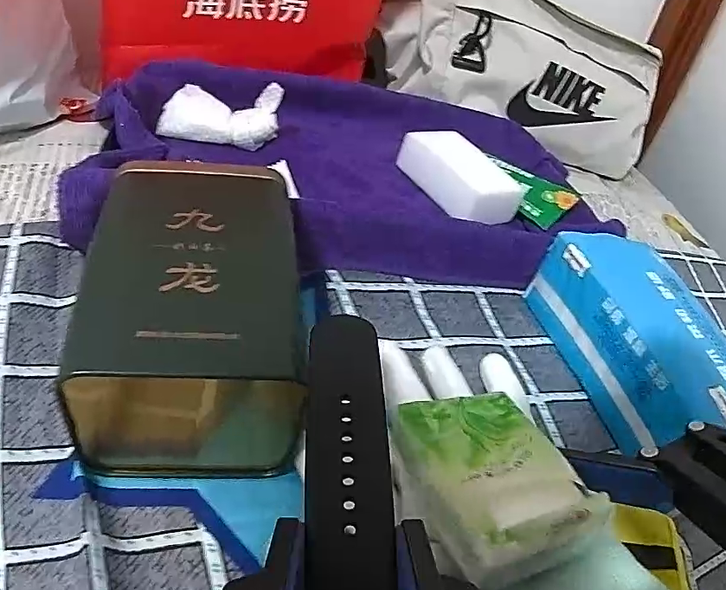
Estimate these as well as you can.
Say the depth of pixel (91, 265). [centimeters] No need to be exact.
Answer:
17
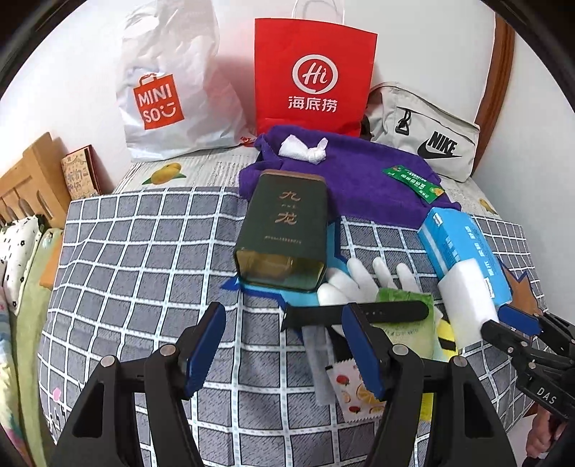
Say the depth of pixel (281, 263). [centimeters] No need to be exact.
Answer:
19
